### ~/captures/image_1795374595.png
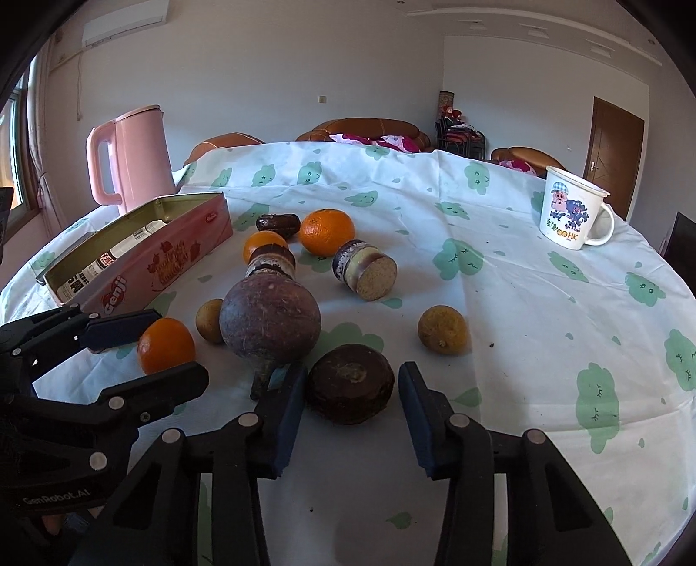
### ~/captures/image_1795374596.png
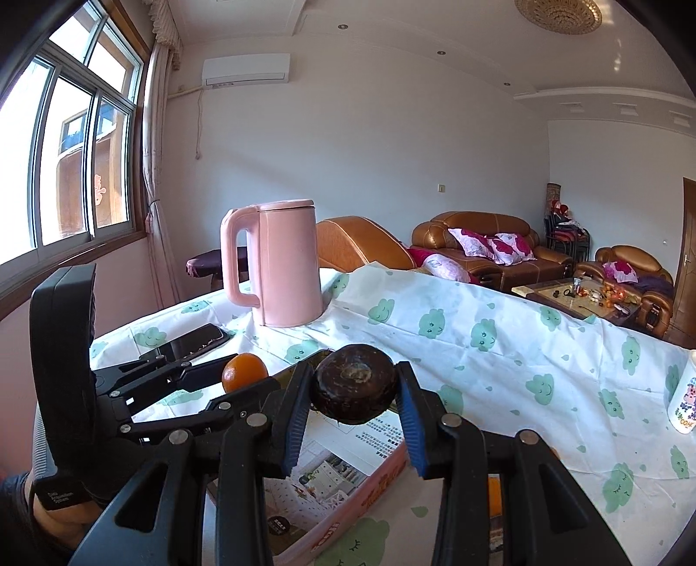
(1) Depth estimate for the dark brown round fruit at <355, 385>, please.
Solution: 101 mm
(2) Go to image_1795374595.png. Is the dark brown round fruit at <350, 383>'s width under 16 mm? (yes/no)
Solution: no
